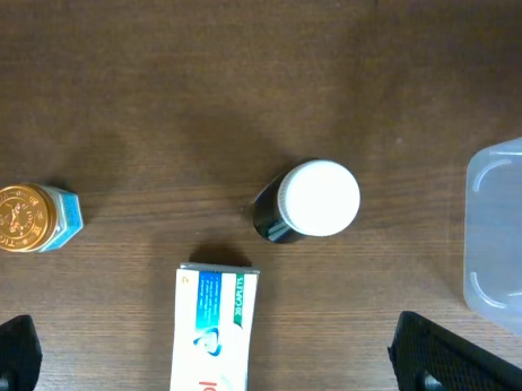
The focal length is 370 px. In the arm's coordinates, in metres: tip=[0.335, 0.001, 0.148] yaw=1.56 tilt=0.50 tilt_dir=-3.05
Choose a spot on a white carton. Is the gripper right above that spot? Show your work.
White carton: at (214, 287)
Spot straight below the gripper: (229, 267)
Offset right in the image ≈ -0.009 m
Offset up in the image ≈ -0.011 m
Image right, in the arm's axes = (cos(yaw), sin(yaw)) = (cos(1.56), sin(1.56)) = (0.011, 1.000)
Image up, in the arm's axes = (-sin(yaw), cos(yaw)) = (-1.000, 0.011)
Move = offset right * image right + offset up * image up = -0.009 * (0.011, 1.000) + (-0.011) * (-1.000, 0.011) = (0.011, -0.009) m
Goal = tip + move = (0.335, 0.001) + (0.011, -0.009) = (0.346, -0.008) m
Length of the move = sqrt(0.011^2 + (-0.009)^2) = 0.014 m
Lined up (within 0.02 m)? 0.014 < 0.02, so yes
